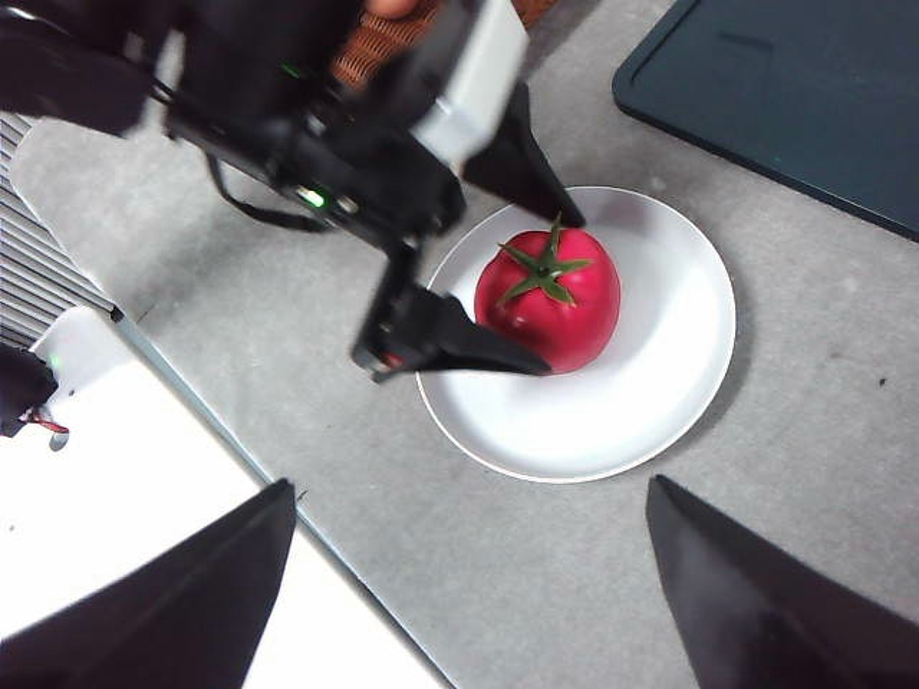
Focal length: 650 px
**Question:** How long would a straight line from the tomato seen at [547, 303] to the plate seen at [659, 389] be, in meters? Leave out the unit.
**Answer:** 0.083

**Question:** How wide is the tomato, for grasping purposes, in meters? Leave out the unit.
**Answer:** 0.074

